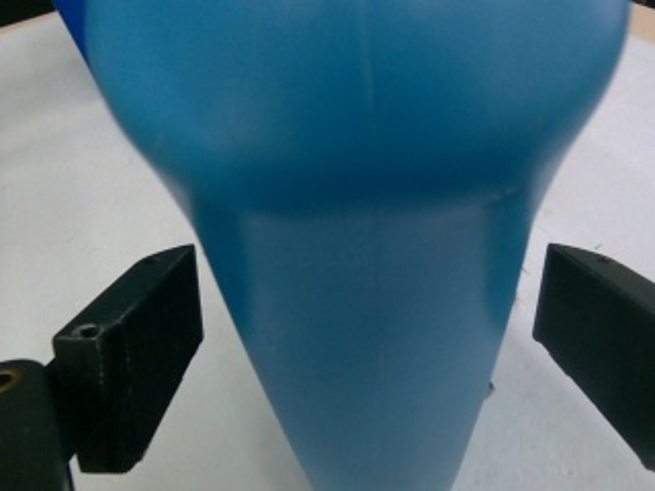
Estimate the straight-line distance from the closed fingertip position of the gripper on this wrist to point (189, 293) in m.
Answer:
0.04

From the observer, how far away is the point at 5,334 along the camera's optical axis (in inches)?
8.23

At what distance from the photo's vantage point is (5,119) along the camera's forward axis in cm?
34.0

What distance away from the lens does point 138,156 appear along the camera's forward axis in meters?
0.29

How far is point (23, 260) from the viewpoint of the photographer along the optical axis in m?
0.24

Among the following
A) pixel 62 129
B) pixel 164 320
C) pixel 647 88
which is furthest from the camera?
pixel 62 129

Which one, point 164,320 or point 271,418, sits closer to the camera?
point 164,320

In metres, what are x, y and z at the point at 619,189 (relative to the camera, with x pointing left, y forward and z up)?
(-0.153, 0.232, 0.029)

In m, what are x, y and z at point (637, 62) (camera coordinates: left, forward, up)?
(-0.217, 0.309, 0.128)

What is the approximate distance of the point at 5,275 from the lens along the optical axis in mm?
234

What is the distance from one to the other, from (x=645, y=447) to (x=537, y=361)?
0.360ft

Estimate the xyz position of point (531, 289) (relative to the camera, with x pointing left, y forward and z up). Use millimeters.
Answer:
(-91, 198, -20)

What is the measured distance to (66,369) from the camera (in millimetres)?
65

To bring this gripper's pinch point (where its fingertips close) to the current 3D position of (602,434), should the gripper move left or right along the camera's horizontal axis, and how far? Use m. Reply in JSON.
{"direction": "right", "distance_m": 0.089}

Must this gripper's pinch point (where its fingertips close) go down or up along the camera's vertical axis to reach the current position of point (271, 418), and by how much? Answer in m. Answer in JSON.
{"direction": "down", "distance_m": 0.058}

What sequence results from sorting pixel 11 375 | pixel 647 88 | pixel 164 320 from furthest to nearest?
pixel 647 88 → pixel 164 320 → pixel 11 375

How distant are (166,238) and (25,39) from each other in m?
0.35

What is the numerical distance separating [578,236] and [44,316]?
0.26 m

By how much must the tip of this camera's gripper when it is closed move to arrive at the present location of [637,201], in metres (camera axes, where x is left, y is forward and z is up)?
(-0.149, 0.113, 0.031)

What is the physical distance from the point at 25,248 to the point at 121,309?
8.64 inches

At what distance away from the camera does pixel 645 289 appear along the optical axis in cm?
7.7

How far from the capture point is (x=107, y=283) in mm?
224

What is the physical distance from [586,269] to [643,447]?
0.103 feet

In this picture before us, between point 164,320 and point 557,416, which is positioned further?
point 557,416

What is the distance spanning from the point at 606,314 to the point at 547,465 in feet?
0.32

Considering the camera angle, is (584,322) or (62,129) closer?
(584,322)

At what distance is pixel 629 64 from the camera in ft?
1.01
